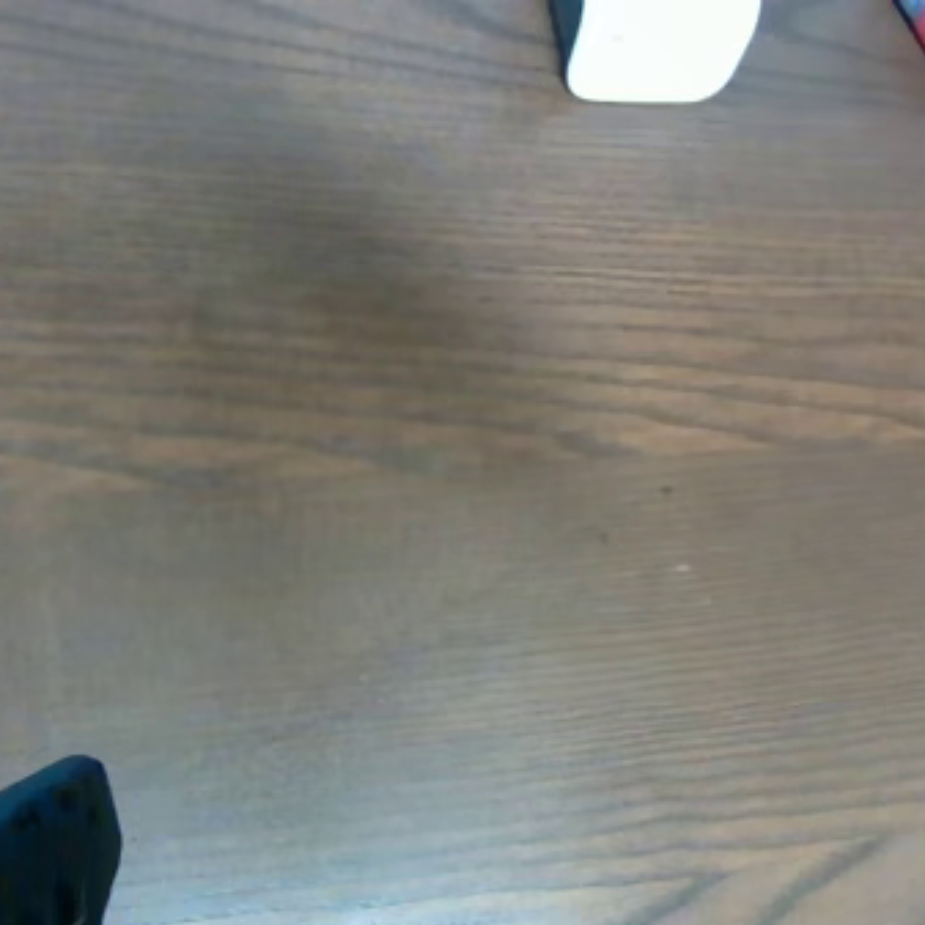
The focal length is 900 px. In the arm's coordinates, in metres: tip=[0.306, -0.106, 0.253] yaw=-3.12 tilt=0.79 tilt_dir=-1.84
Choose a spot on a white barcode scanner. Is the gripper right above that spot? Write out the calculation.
White barcode scanner: at (649, 50)
Where the gripper would land: (339, 776)
Gap right in the picture ~ 0.115 m
Gap up in the picture ~ 0.330 m
Picture right, in the arm's axes = (cos(yaw), sin(yaw)) = (cos(-3.12), sin(-3.12)) = (-1.000, -0.022)
Picture up, in the arm's axes = (-sin(yaw), cos(yaw)) = (0.022, -1.000)
Move = gap right * picture right + gap up * picture up = 0.115 * (-1.000, -0.022) + 0.330 * (0.022, -1.000) = (-0.108, -0.333) m
Goal = tip + move = (0.306, -0.106) + (-0.108, -0.333) = (0.198, -0.439) m
Length of the move = sqrt((-0.108)**2 + (-0.333)**2) = 0.350 m
Lined up (within 0.02 m)? 0.350 >= 0.02, so no
